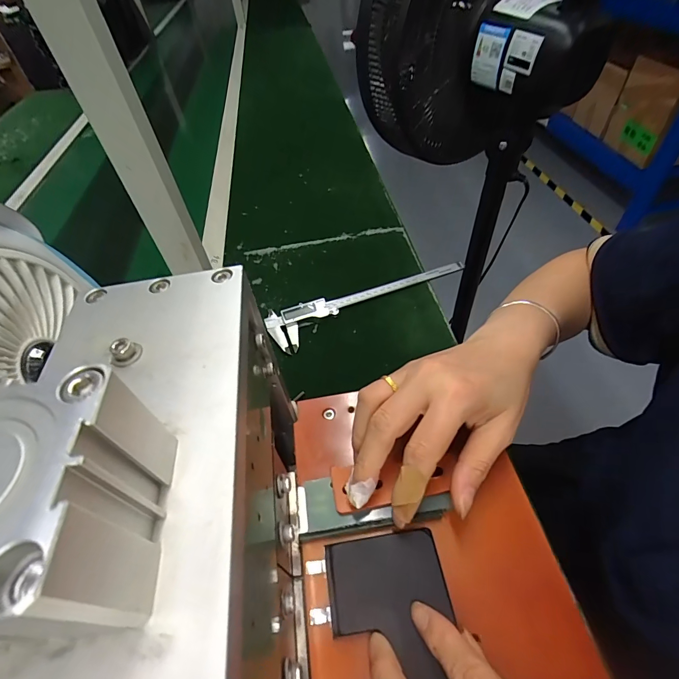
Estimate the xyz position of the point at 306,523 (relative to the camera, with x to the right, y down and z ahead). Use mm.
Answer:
(-20, 109, 220)

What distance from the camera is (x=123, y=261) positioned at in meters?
0.75

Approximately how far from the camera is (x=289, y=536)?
19.3 cm

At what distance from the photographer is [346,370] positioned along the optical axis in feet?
1.42

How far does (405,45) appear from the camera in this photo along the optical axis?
533 millimetres

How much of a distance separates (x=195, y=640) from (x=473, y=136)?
68.8 cm

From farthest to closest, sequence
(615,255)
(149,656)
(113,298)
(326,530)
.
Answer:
(615,255)
(326,530)
(113,298)
(149,656)

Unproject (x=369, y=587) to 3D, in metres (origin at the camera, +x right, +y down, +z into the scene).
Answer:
(0.016, 0.135, 0.203)

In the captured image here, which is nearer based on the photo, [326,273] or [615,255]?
[615,255]

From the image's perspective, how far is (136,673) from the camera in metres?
0.09

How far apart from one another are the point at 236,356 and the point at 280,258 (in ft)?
1.52

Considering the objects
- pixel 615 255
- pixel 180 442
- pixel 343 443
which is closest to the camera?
pixel 180 442

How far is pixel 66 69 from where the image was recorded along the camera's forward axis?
12.50 inches

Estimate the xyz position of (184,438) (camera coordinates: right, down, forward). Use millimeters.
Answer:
(-52, 33, 124)

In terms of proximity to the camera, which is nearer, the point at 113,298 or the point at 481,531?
the point at 113,298

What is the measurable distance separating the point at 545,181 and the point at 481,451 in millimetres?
2242

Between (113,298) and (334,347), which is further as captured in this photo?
(334,347)

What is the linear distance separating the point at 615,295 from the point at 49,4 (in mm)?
506

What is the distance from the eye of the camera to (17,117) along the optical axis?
3.681ft

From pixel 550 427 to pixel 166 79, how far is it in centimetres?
217.5

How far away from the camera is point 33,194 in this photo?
32.20 inches

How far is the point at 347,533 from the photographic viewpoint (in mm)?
218

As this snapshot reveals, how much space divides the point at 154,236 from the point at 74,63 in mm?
167
